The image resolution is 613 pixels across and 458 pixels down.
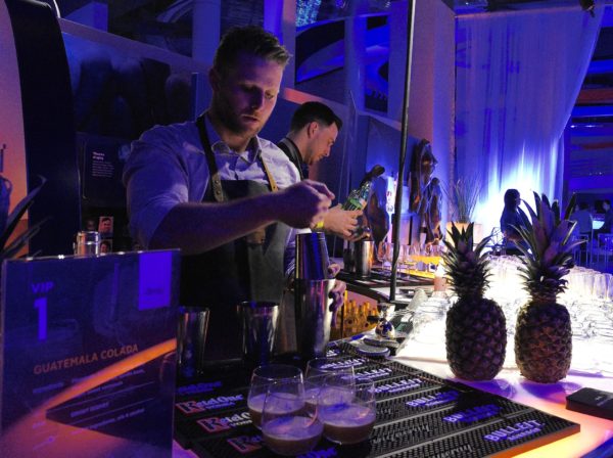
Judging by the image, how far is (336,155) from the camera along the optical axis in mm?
4938

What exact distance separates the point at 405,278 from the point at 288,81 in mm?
2342

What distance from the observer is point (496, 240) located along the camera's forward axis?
6426 millimetres

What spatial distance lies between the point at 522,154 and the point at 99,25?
564 centimetres

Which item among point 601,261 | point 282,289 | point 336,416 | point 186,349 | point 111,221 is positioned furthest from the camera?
point 601,261

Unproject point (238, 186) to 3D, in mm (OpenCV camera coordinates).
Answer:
(-251, -156, 1919)

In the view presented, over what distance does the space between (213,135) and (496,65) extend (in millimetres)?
6293

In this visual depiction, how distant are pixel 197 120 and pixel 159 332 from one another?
140cm

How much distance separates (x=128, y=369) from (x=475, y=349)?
2.77 ft

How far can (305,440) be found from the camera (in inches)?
30.6

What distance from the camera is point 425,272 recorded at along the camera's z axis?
3512 millimetres

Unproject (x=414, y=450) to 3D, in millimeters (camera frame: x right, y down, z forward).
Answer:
(170, 350, 822)

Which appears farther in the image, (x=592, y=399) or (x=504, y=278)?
(x=504, y=278)

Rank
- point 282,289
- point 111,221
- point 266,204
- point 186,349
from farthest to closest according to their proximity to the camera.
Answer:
point 111,221 > point 282,289 > point 266,204 > point 186,349

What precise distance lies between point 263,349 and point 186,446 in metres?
0.40

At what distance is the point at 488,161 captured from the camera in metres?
7.18

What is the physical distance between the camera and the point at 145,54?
3.04m

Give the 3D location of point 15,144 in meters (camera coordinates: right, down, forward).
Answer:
(-1.25, -0.36, 2.23)

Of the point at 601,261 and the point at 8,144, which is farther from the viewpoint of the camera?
the point at 601,261

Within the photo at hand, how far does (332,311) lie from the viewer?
1.34m

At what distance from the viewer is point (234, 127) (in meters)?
1.94

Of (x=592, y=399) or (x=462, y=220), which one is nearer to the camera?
(x=592, y=399)

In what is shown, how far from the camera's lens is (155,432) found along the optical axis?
2.23 ft
